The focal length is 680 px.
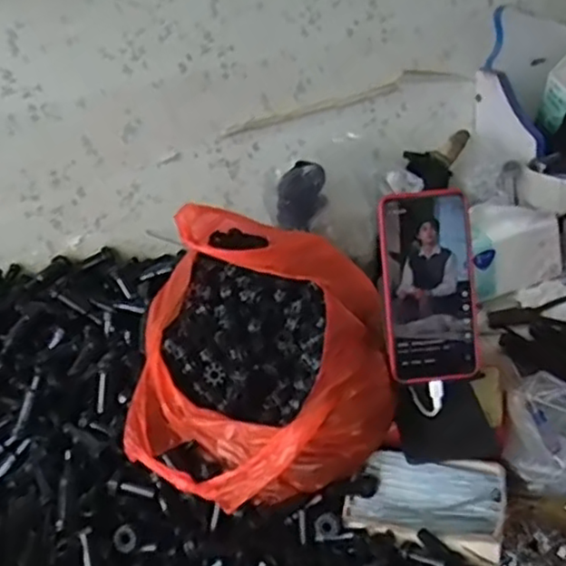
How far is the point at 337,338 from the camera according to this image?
1.902 ft

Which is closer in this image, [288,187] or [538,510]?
[538,510]

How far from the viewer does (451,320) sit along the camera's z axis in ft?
1.908

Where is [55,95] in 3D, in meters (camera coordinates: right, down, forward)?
(-0.249, -0.206, 0.752)

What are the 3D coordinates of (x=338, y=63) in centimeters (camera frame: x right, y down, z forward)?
(7.2, -28.4, 86.6)

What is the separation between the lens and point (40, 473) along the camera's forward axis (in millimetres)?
587

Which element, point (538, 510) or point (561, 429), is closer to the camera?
point (538, 510)

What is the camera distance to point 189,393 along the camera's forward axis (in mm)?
589

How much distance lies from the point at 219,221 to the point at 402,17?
39.3 centimetres

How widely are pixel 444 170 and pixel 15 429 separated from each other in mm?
613

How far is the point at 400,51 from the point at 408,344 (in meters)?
0.460

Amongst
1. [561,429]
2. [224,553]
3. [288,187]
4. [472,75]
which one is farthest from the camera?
[472,75]

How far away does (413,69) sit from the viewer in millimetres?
899

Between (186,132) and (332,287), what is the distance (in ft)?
1.043

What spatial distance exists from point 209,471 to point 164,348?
0.114m

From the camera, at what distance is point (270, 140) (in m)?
0.874

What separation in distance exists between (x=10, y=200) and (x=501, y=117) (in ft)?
2.139

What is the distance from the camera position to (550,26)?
94.9 centimetres

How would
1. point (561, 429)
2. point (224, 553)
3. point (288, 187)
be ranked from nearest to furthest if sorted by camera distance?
point (224, 553), point (561, 429), point (288, 187)

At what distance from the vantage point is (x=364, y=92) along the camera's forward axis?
88.8cm

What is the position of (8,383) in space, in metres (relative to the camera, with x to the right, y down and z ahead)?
(-0.274, 0.100, 0.694)

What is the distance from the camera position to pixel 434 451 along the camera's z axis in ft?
1.936

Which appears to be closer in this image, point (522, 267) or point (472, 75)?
point (522, 267)
